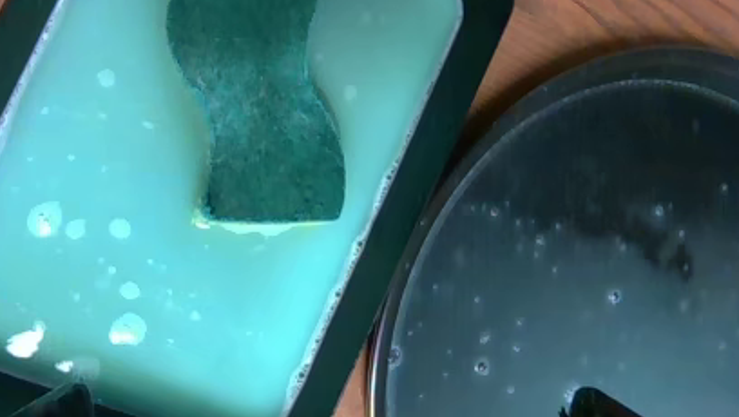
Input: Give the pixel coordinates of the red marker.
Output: Not in this picture
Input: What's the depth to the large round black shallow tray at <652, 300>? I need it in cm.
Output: Approx. 36 centimeters
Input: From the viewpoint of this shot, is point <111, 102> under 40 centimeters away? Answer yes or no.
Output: Yes
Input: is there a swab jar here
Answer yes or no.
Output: No
